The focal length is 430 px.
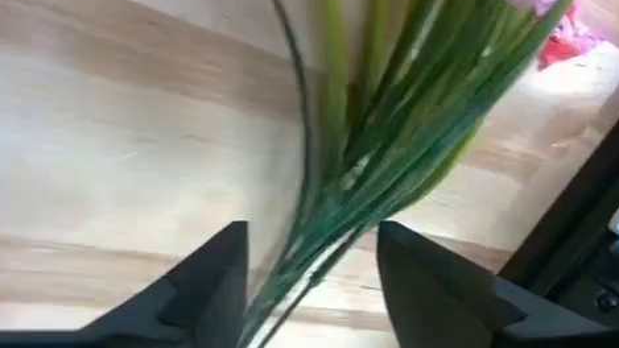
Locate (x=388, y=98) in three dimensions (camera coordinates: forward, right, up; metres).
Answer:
(0.127, 0.023, 0.022)

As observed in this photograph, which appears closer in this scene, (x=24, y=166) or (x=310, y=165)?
(x=24, y=166)

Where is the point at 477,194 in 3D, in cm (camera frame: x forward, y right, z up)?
(16.9, 6.4, -0.8)

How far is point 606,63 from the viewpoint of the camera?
153 millimetres

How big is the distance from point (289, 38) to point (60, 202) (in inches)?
3.19

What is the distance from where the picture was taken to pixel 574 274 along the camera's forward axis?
178 mm

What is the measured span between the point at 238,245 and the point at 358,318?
115 millimetres

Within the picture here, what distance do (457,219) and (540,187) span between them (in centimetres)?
3.6

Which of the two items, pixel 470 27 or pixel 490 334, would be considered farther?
pixel 470 27

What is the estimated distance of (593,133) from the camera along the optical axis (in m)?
0.169

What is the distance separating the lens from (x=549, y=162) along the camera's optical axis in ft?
0.559

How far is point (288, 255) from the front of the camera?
153 mm

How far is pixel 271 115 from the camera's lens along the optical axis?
4.99 inches

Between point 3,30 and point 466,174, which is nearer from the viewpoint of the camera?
point 3,30

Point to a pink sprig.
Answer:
(392, 135)

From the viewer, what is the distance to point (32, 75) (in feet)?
0.331

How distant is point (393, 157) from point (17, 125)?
106 mm

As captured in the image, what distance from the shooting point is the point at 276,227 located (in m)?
0.149
